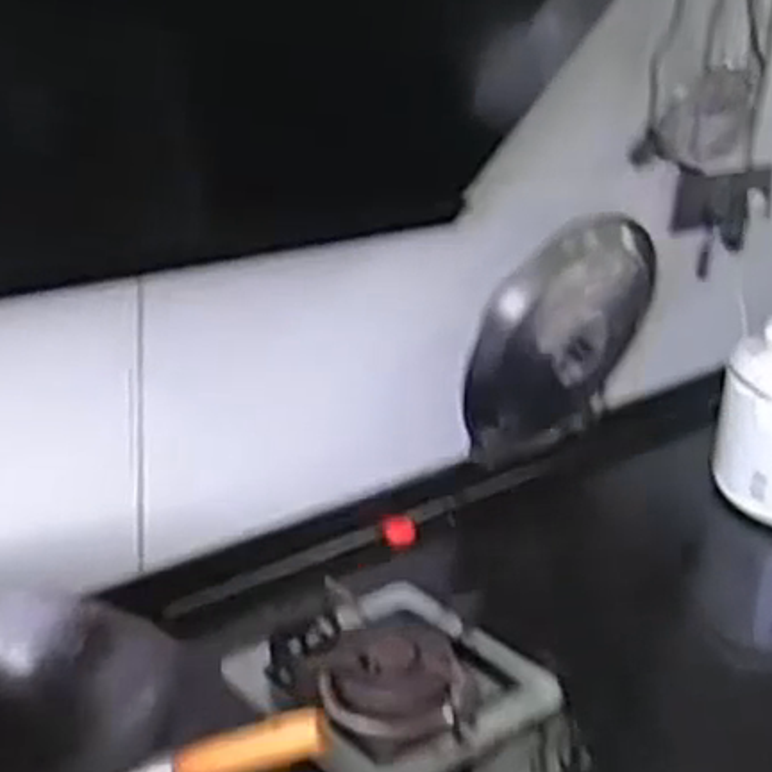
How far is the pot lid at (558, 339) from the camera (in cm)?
155.6
